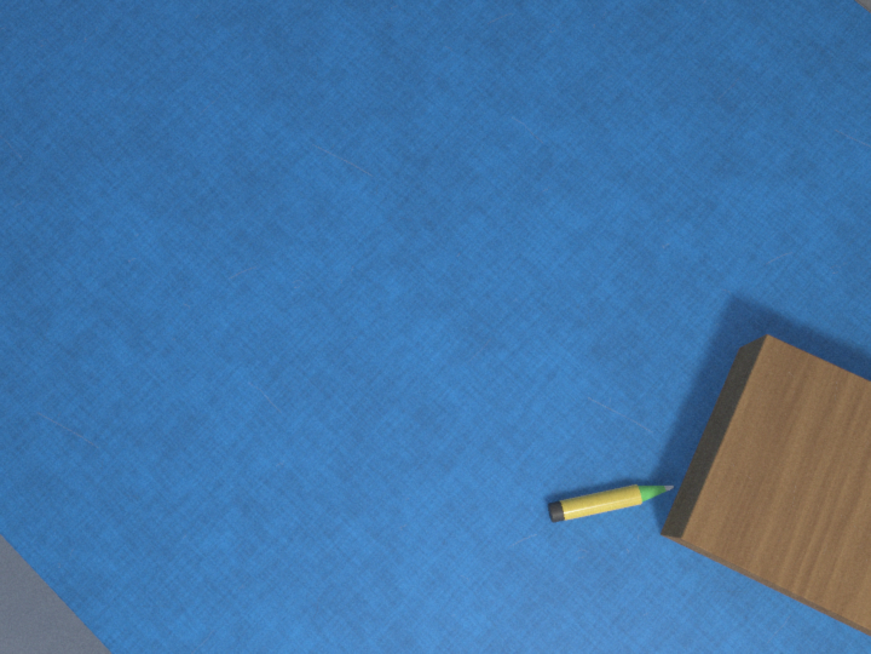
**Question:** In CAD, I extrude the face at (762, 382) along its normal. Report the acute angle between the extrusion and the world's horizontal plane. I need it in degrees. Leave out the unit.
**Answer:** 90

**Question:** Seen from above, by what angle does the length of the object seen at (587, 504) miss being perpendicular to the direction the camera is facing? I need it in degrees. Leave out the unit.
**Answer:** 12

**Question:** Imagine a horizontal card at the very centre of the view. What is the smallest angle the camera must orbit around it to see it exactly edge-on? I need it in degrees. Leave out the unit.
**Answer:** 79

